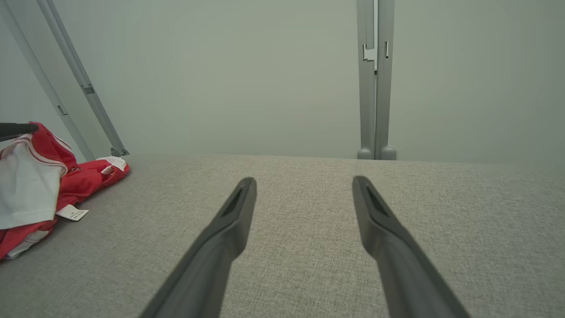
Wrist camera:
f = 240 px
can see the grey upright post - yes
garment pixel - 28,194
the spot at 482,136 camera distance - 50.9 centimetres
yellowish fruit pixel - no yellowish fruit visible
